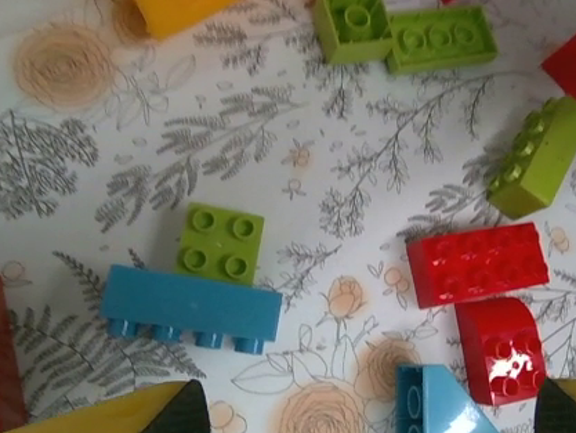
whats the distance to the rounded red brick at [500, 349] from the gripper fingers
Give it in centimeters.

16.7

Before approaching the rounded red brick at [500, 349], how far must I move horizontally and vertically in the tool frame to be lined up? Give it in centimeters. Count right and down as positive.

(6.2, 9.3)

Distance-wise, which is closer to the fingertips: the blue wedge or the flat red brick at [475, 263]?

blue wedge

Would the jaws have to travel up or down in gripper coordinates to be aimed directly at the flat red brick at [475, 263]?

down

